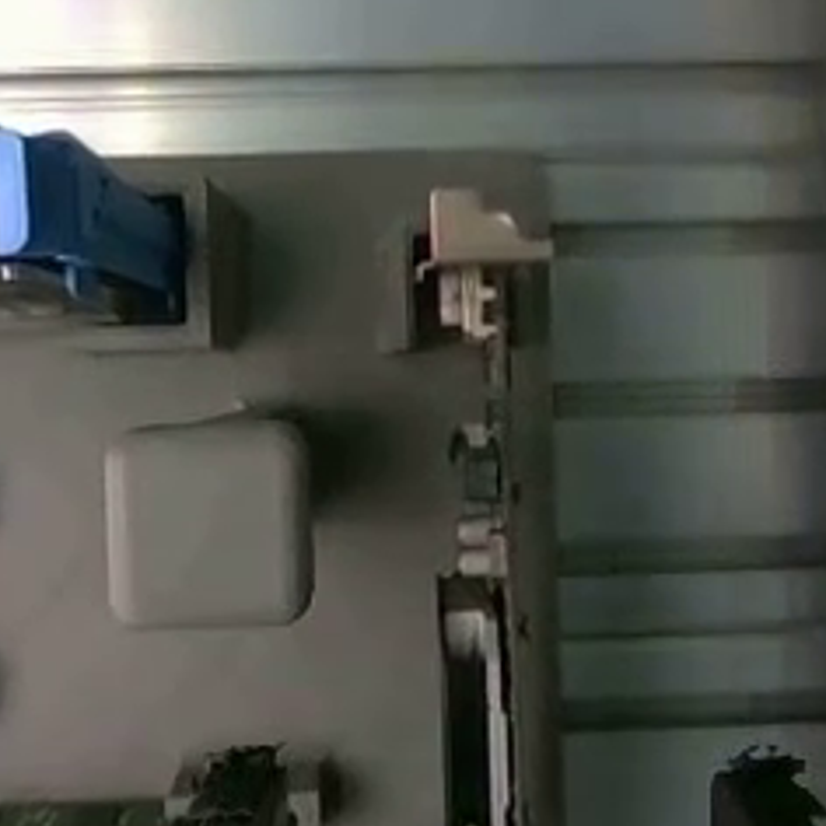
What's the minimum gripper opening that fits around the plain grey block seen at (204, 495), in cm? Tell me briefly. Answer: Roughly 2.8 centimetres.
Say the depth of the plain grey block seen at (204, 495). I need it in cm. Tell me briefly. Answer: About 19.7 centimetres.
